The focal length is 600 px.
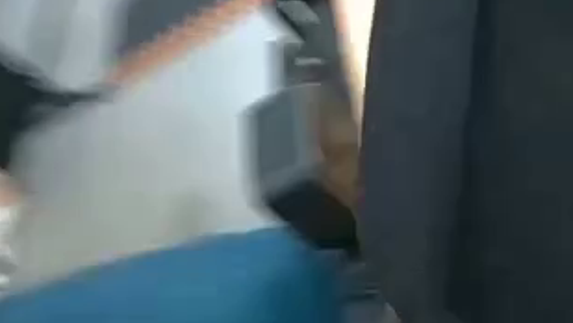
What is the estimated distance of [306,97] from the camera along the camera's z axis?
0.202 m

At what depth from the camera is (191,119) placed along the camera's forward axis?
1.360 m

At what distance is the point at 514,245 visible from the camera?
0.548 ft

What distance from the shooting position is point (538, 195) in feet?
0.572

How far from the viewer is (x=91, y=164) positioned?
151.9 cm

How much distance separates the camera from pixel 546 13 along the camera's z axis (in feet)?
0.669

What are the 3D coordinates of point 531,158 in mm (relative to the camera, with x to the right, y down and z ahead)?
(77, -1, 181)

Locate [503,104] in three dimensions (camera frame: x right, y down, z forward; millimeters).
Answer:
(71, -19, 191)

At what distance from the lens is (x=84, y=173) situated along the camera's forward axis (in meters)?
1.523

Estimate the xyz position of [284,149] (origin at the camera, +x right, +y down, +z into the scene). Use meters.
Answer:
(0.000, -0.003, 0.196)

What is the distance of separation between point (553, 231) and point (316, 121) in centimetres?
8.2

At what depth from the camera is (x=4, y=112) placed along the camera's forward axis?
6.231ft

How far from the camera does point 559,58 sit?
0.196m
